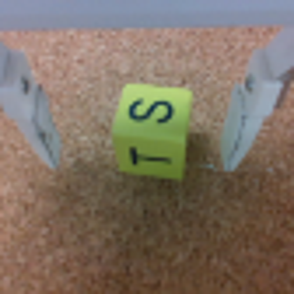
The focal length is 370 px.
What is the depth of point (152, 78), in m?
0.226
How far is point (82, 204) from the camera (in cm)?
18.1
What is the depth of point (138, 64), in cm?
23.3
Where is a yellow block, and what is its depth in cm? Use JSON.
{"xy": [148, 131], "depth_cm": 15.9}
